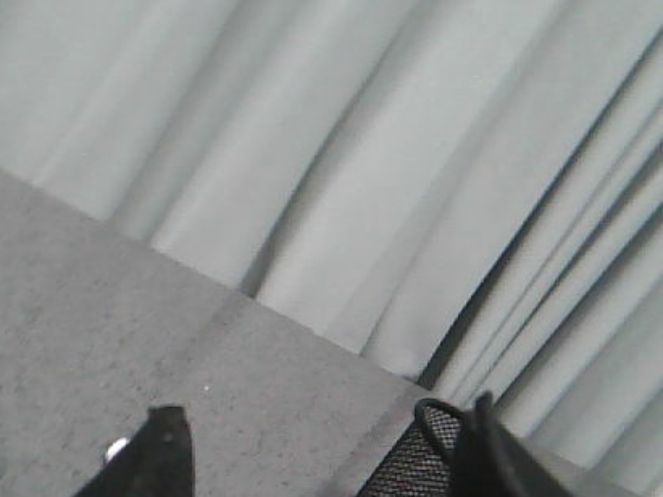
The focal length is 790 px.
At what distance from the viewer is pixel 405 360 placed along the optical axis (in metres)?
0.854

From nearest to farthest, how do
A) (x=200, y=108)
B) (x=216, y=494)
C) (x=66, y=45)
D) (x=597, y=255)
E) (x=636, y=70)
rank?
(x=216, y=494), (x=66, y=45), (x=200, y=108), (x=636, y=70), (x=597, y=255)

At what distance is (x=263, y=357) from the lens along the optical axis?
63.3 cm

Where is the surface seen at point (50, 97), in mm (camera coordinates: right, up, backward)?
(-214, 115, -608)

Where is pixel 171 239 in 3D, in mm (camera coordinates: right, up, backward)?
(-136, 8, -678)

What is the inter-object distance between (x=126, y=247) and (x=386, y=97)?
0.257 meters

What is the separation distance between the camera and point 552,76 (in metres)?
0.748

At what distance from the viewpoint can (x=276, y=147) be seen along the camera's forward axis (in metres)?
0.667

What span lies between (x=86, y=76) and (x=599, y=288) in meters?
0.581

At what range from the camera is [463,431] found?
10.7 centimetres

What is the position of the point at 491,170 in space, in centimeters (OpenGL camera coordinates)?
(15.5, 7.6, -77.4)

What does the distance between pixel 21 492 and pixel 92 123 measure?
1.125ft

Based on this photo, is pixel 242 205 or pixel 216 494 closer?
pixel 216 494

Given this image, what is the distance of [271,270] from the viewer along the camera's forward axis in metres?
0.736

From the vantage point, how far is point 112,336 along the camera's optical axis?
19.86 inches

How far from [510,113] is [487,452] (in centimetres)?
69.0

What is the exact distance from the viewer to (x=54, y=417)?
39.6cm

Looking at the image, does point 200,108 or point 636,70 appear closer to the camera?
point 200,108

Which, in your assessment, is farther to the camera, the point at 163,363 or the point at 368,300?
the point at 368,300

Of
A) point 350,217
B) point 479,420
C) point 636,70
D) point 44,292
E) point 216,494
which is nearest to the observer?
point 479,420

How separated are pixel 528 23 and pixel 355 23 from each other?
15.4 cm

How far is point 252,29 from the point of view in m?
0.643

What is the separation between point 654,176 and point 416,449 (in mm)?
528
